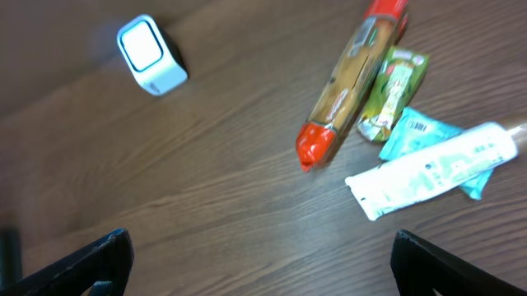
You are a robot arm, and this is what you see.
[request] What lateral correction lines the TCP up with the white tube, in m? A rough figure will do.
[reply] right by 0.22
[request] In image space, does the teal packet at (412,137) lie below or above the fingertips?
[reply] above
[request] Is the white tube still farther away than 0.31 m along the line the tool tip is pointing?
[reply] no
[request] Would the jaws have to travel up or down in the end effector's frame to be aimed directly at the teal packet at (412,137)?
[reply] down
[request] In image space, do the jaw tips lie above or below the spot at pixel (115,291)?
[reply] above
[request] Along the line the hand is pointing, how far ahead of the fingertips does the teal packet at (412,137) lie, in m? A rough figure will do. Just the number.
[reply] 0.27
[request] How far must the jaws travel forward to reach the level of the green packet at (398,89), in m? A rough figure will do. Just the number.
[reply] 0.29
